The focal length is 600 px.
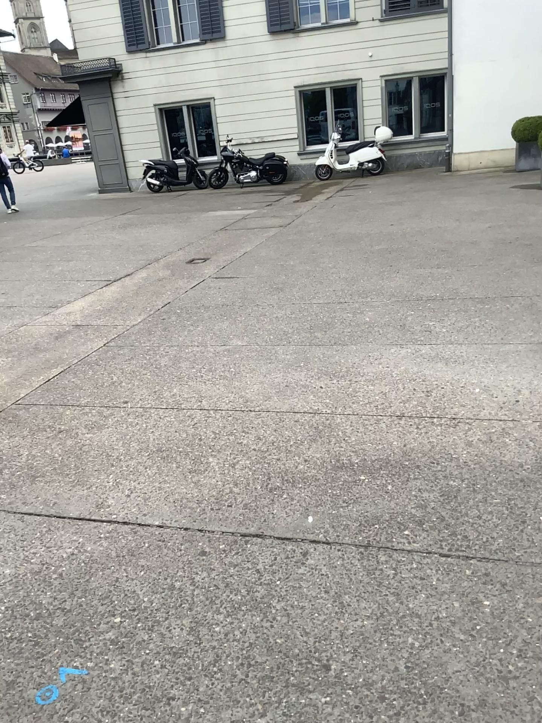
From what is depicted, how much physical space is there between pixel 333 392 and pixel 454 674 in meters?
2.03

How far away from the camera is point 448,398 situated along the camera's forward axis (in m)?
3.40

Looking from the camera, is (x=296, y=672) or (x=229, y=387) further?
(x=229, y=387)

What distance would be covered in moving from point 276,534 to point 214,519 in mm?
302

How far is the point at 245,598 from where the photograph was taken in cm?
214

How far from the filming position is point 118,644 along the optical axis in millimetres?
2025

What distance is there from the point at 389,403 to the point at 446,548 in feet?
4.11

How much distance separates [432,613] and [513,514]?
2.08 ft

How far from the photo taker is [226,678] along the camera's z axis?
1842 mm

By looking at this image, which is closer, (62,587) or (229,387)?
(62,587)

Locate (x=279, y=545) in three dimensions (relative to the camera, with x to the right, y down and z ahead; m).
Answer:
(0.04, 0.76, 2.39)

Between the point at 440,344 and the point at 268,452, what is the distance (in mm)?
1730

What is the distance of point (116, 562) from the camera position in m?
2.42

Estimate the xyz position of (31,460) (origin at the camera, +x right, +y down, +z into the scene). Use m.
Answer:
(-1.32, 0.59, 3.31)

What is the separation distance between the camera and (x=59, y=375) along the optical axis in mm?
4465

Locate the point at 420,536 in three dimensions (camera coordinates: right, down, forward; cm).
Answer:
(58, 71, 233)

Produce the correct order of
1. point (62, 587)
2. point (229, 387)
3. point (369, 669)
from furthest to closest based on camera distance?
1. point (229, 387)
2. point (62, 587)
3. point (369, 669)

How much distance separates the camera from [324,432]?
10.5ft

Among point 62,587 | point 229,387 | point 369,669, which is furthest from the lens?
point 229,387

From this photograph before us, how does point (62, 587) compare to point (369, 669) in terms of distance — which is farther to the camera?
point (62, 587)

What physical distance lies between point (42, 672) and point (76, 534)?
73 centimetres

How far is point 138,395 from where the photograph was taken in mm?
3957

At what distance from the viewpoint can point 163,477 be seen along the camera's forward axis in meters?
2.97
